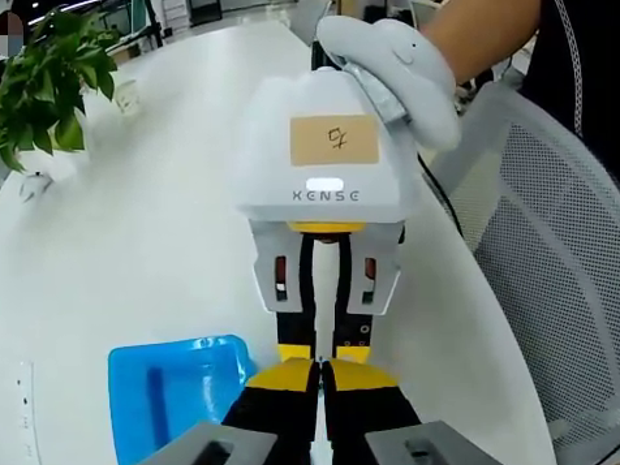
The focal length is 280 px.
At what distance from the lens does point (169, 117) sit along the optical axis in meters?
0.49

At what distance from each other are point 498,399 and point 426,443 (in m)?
0.21

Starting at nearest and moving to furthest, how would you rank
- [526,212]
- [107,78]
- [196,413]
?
[196,413], [526,212], [107,78]

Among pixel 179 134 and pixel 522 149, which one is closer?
pixel 522 149

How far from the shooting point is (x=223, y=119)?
455mm

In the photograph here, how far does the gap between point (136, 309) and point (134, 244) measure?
91mm

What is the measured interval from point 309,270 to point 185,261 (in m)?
0.17

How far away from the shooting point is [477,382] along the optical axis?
18.2 centimetres

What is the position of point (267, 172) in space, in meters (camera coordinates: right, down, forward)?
(-0.012, -0.018, 0.079)

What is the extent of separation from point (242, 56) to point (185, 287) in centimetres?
76.5

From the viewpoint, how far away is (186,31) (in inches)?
152.90

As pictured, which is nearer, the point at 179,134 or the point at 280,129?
the point at 280,129

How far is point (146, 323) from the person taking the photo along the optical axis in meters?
0.23

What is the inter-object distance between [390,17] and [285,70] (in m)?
4.99

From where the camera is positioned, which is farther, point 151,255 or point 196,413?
point 151,255

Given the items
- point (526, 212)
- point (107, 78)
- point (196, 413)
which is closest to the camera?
point (196, 413)

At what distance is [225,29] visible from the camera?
115.9cm

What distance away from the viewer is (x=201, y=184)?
34.8 cm

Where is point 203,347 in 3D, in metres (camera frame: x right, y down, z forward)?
(-0.075, 0.080, 0.171)

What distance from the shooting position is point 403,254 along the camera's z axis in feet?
0.88

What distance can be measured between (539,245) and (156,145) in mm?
590

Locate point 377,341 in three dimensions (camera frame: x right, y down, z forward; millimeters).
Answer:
(56, 93, 216)

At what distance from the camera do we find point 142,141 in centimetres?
44.2
